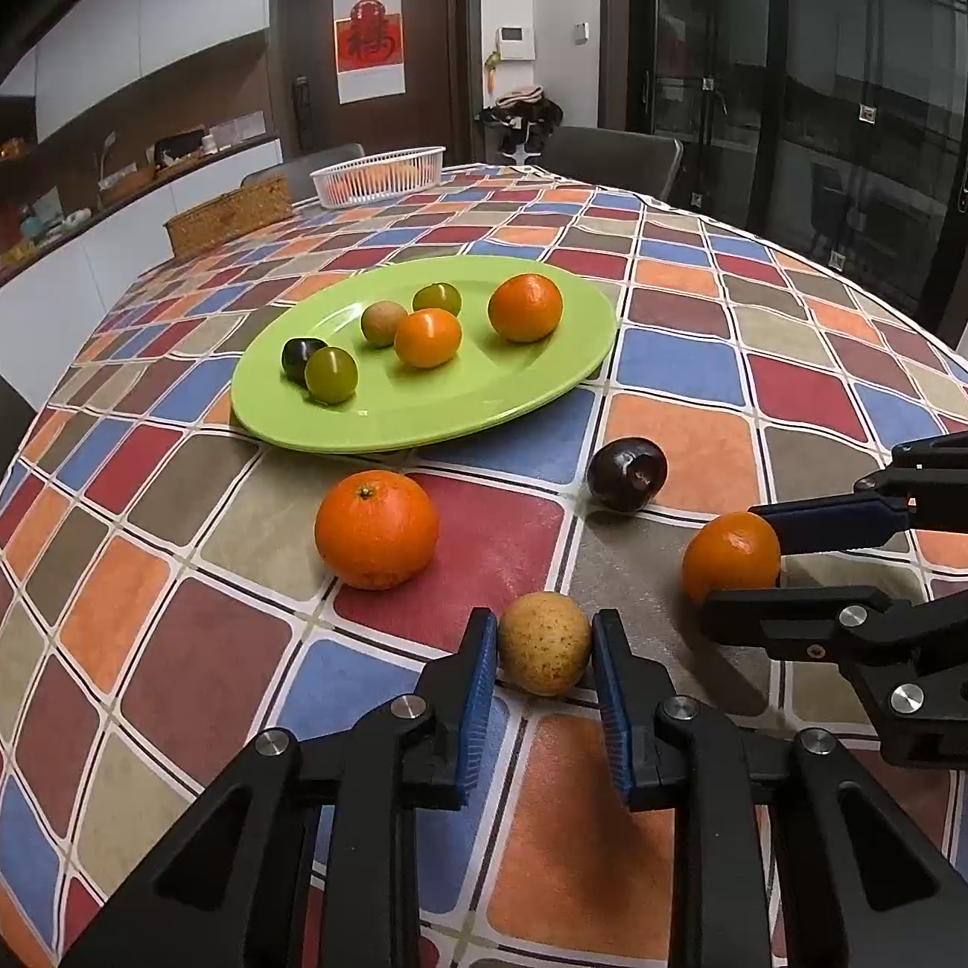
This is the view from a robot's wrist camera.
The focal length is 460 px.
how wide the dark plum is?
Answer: 3.0 cm.
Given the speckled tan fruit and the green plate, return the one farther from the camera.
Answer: The green plate.
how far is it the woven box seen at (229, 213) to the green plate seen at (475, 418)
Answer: 84.0 cm.
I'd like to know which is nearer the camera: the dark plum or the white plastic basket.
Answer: The dark plum.
